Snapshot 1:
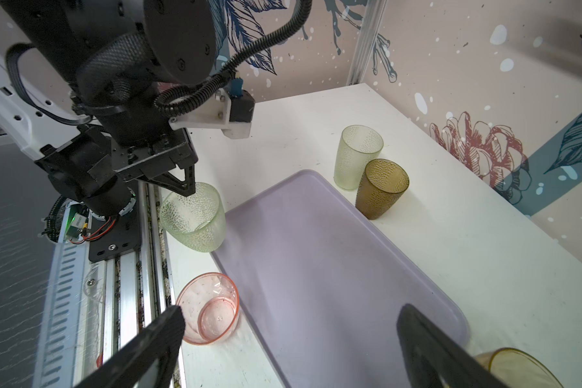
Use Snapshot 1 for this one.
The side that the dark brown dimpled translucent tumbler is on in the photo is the right.
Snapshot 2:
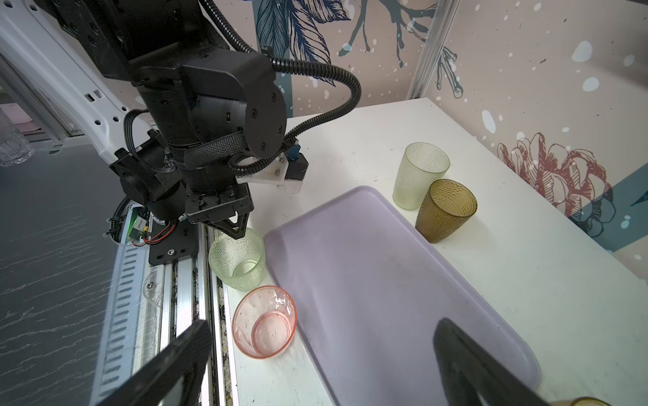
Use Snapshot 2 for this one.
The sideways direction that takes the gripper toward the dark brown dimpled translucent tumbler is right.
